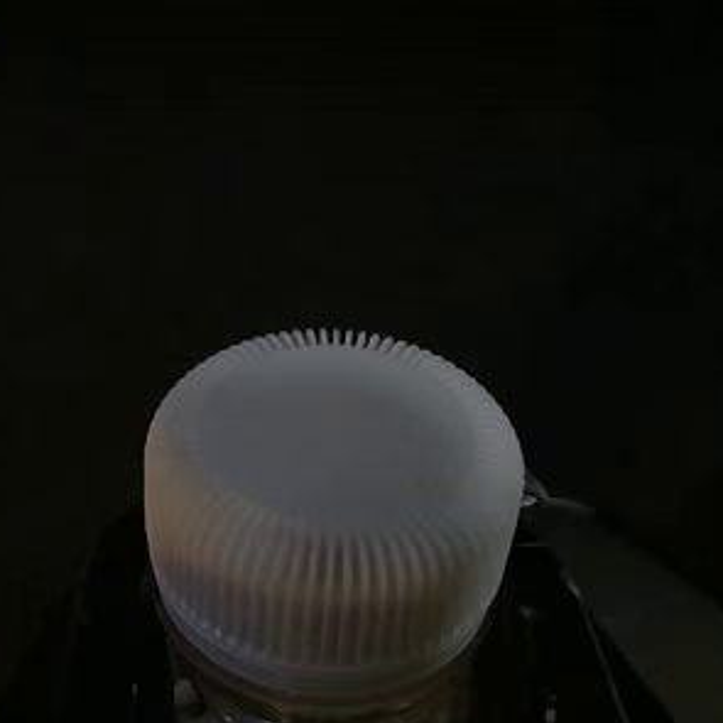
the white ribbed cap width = 2.7 cm
